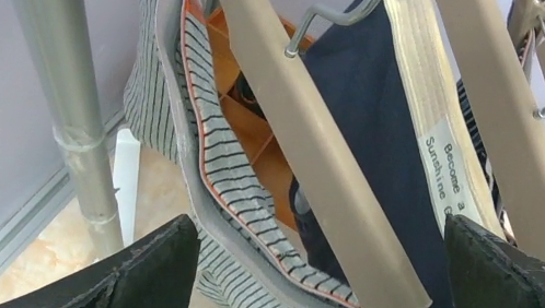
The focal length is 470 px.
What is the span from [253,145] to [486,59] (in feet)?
1.573

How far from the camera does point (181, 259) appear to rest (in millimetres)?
133

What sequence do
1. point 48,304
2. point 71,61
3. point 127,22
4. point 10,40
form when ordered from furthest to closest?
point 127,22 > point 10,40 > point 71,61 > point 48,304

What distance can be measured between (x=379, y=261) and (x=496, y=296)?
4.4 centimetres

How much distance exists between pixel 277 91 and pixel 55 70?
82 millimetres

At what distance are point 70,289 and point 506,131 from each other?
16.5 cm

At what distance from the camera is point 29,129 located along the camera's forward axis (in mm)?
507

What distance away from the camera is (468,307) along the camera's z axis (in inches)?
4.68

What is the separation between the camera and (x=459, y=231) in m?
0.129

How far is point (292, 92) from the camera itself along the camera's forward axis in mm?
154

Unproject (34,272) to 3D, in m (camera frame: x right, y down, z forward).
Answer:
(-0.261, 0.132, 0.545)

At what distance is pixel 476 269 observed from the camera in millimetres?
114

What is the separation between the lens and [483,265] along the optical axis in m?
0.109

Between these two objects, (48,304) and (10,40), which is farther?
(10,40)

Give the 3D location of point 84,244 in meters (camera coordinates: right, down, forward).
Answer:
(-0.216, 0.105, 0.570)

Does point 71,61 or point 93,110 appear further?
point 93,110

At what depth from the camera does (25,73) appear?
0.447 meters

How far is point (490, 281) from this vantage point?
0.104m

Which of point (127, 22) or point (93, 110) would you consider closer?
point (93, 110)

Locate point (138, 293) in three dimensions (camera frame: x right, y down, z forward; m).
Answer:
(-0.028, 0.030, 0.103)

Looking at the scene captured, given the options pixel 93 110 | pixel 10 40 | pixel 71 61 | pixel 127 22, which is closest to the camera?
pixel 71 61

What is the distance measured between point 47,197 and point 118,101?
15.4 cm
